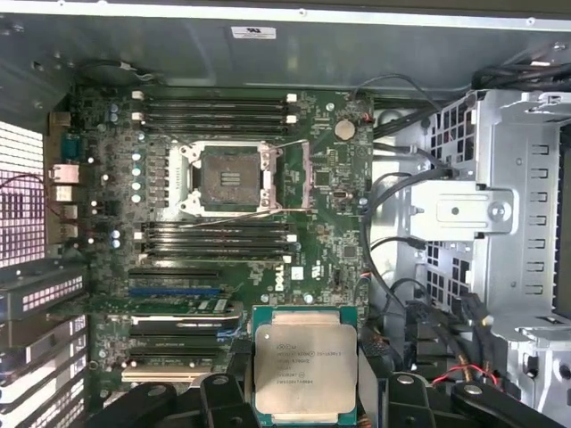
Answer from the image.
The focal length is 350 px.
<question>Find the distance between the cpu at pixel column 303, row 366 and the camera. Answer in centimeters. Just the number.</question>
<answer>14.3</answer>
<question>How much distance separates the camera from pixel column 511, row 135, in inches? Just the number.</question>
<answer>11.1</answer>
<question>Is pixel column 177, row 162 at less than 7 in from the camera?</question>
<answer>Nope</answer>
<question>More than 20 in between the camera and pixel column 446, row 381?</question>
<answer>Nope</answer>
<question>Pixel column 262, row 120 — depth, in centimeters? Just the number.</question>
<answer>35.3</answer>
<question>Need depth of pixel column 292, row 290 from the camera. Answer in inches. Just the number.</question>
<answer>14.3</answer>
